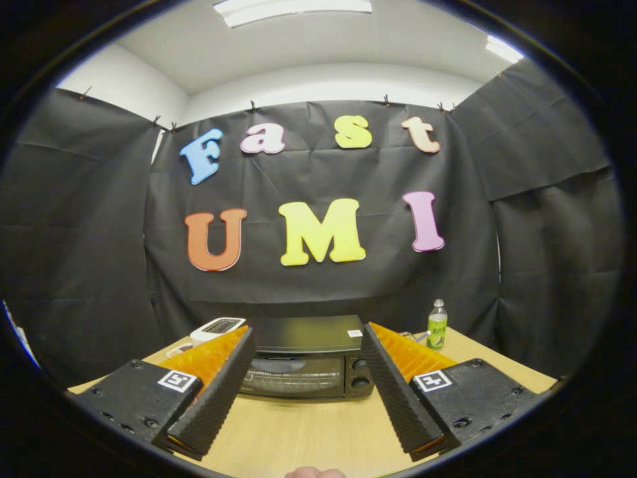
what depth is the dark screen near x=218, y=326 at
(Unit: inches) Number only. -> 21.8
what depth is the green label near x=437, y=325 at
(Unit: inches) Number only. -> 19.9
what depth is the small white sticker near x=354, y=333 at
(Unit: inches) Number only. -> 16.9
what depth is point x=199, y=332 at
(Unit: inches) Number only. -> 19.5
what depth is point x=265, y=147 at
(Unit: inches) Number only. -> 39.9
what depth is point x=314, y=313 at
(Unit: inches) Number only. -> 31.1
